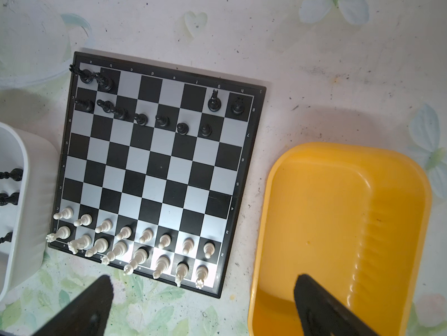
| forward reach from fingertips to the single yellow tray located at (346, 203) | 5.9 in |
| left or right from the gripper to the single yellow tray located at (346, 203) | Right |
